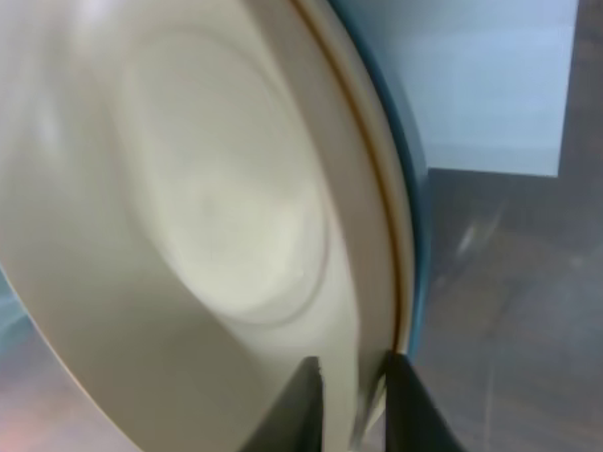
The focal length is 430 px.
camera-to-spot at (430, 439) distance - 0.059 meters
distance camera to the spot at (449, 7) - 0.128 meters
the spot at (449, 7) → the spot at (550, 39) length - 0.031 meters
depth at the spot at (143, 412) - 0.193 meters
depth reading for the spot at (212, 318) - 0.211 meters
the spot at (550, 39) compared to the spot at (199, 244), nearer - The spot at (550, 39)
